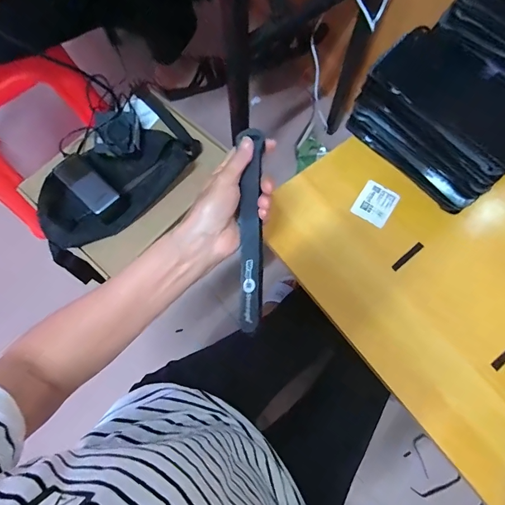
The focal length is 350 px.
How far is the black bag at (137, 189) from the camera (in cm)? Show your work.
Endpoints: (166, 108), (52, 258)
True span ~ 34.3 cm
Apparent span = sqrt((166 - 52)**2 + (258 - 108)**2) = 188 px
Distance from the camera = focal length * true span / apparent span = 350 * 34.3 / 188 = 63.9 cm
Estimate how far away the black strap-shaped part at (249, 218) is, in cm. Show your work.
Endpoints: (250, 128), (250, 333)
True span ~ 19.7 cm
Apparent span = 333 - 128 = 205 px
Distance from the camera = focal length * true span / apparent span = 350 * 19.7 / 205 = 33.6 cm
